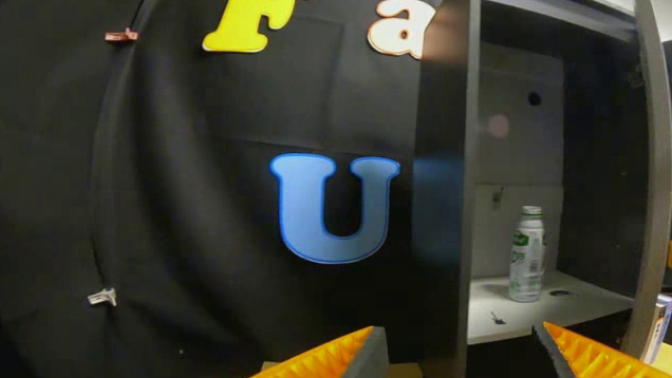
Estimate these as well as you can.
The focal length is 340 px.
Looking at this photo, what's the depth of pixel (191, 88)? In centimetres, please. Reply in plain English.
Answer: Maybe 80.8 cm.
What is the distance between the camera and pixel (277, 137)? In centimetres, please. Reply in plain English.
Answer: 84.1 cm or so.
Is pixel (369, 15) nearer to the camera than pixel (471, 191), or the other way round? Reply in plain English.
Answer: Pixel (471, 191).
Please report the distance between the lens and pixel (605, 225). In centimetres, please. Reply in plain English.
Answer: Estimated at 51.6 cm.
